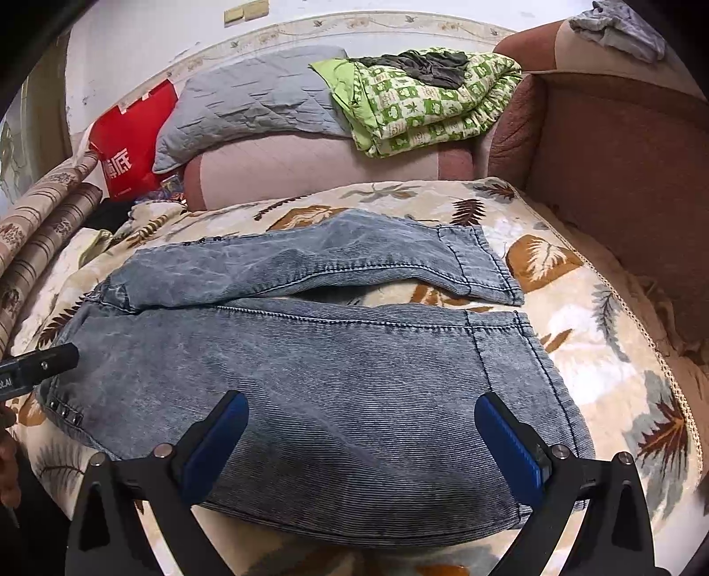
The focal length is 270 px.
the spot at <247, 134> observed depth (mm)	535
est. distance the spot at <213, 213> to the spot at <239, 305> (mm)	426
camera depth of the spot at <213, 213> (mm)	541
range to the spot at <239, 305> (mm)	254
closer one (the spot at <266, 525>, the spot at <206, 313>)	spot at <266, 525>
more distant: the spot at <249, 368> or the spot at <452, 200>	spot at <452, 200>
